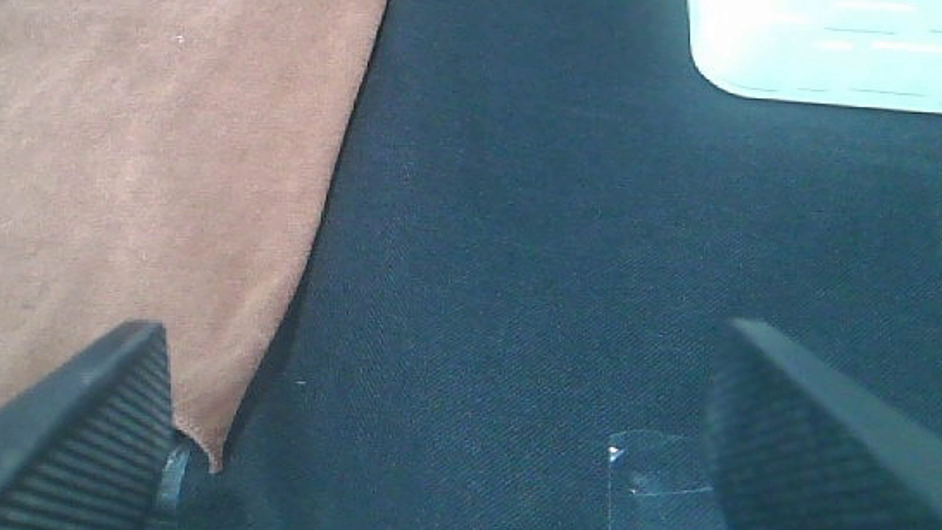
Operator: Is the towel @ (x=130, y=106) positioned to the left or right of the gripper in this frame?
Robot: left
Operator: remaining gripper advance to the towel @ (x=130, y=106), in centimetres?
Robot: around 35.3 cm
